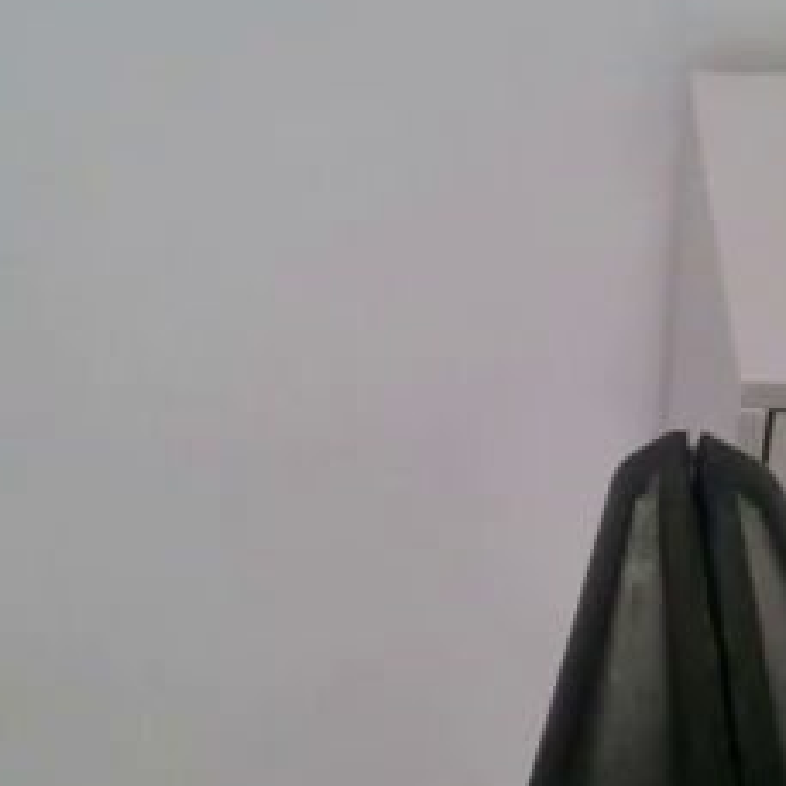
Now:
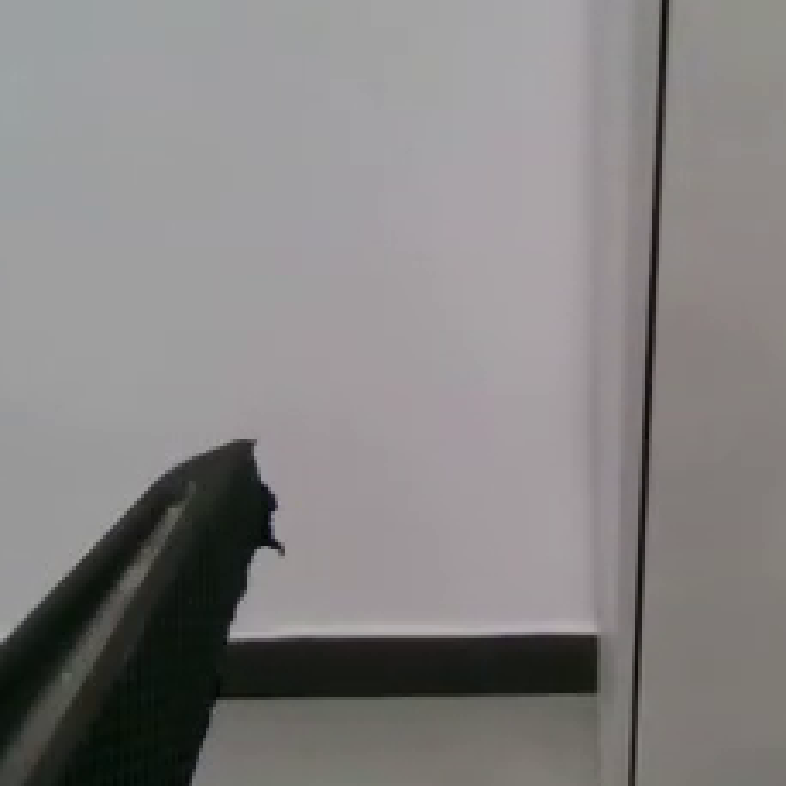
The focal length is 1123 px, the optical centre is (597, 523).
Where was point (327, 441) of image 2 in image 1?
[394, 696]
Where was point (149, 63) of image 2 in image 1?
[246, 407]
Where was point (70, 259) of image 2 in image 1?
[162, 554]
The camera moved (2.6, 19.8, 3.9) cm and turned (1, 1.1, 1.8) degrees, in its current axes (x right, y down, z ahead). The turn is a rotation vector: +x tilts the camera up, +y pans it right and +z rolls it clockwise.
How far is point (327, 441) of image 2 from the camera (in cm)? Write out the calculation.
Same point in image 1: (394, 696)
Lens distortion: small
With the camera's turn undone = (394, 696) rotated by (-1, -1.1, -1.8) degrees = (377, 723)
Shift in y = 723 - 441 = 282 px
Pixels from centre = 723 - 523 = 200 px
Depth = (focal length × move down - pixels from centre × move ahead) / shift = (1123 × 19.8 - 200 × 3.9) / 282 = (22235.4 - 780) / 282 = 21455.4 / 282 = 76.1 cm
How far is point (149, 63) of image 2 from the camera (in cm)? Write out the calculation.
Same point in image 1: (246, 407)
Lens distortion: small
With the camera's turn undone = (246, 407) rotated by (-1, -1.1, -1.8) degrees = (220, 438)
Shift in y = 438 - 63 = 375 px
Pixels from centre = 438 - 523 = -85 px
Depth = (focal length × move down - pixels from centre × move ahead) / shift = (1123 × 19.8 - (-85) × 3.9) / 375 = (22235.4 - (-331.5)) / 375 = 22566.9 / 375 = 60.2 cm
